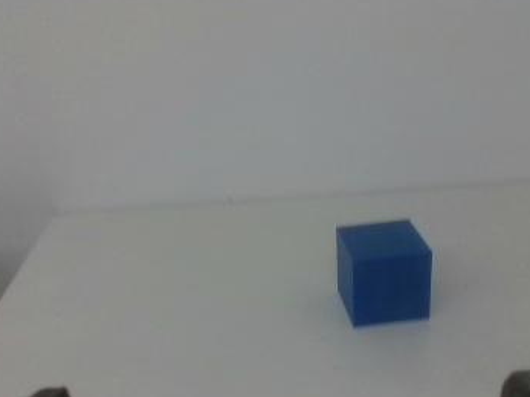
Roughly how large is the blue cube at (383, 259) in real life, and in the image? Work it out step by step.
Physical size ≈ 6.4 cm
Edge pixels: (379, 224), (390, 321)
Size in pixels = √((390 - 379)² + (321 - 224)²) = 98 px
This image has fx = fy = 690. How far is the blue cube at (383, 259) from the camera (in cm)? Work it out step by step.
Distance = focal length × physical size / size in pixels = 690 × 6.4 / 98 = 45.1 cm
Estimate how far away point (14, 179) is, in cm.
64.8
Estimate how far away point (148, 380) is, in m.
0.416
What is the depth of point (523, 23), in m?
0.581
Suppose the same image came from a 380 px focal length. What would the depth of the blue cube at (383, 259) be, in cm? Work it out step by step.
Distance = focal length × physical size / size in pixels = 380 × 6.4 / 98 = 24.8 cm
